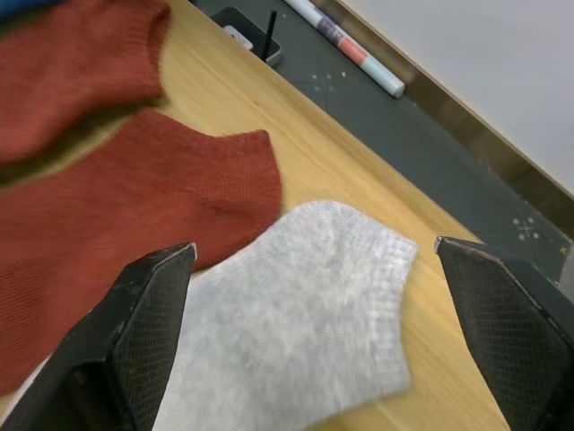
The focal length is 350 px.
| measured distance the grey sock at (306, 333) to the spot at (454, 94) | 105 centimeters |
| camera depth of the grey sock at (306, 333) | 17 centimeters |
| the spot at (454, 94) vs the spot at (351, 342) farther | The spot at (454, 94) |
| closer to camera (the spot at (153, 101) vs the spot at (293, 357)) | The spot at (293, 357) |
| the spot at (81, 260) z distance from camera | 17 centimeters |
| Euclidean the spot at (153, 101)–the spot at (252, 285) | 12 centimeters |
| the spot at (252, 285) distance to camera | 18 centimeters |
